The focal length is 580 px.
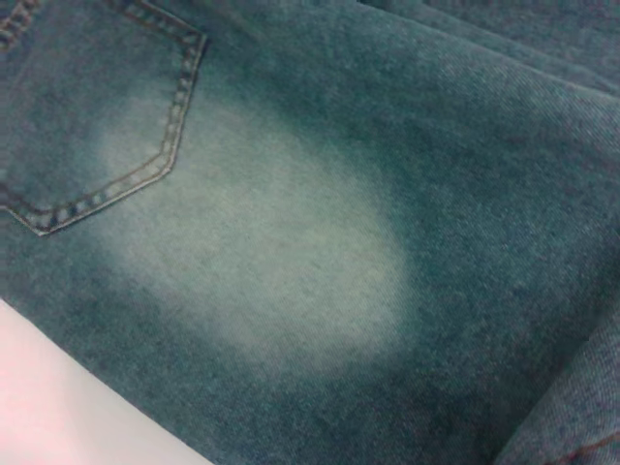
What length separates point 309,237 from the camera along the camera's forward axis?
8.92 inches

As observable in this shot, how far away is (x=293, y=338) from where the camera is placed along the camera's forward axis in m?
0.217

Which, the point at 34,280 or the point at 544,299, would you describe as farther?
the point at 34,280

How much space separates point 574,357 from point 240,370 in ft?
0.379

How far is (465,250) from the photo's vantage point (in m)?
0.211

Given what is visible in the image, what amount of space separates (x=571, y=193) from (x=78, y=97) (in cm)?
21.4

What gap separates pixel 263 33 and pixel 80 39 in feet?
0.328

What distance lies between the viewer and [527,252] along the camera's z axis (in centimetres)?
20.6

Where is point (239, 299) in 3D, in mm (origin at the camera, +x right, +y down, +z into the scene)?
(-30, 25, 226)

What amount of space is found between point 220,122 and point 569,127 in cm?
13.7

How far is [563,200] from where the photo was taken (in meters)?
0.208

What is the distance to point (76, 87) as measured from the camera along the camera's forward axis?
10.80 inches

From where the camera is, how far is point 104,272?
242 mm

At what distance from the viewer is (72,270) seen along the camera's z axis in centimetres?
24.5

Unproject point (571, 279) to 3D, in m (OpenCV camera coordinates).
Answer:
(0.086, 0.015, 0.200)

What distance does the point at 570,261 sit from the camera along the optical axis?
202 millimetres

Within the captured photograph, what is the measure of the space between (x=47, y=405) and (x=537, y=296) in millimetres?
191

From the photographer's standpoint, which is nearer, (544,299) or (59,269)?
(544,299)

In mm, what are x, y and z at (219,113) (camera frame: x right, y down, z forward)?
(-42, -52, 253)

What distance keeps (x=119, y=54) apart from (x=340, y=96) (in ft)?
0.363
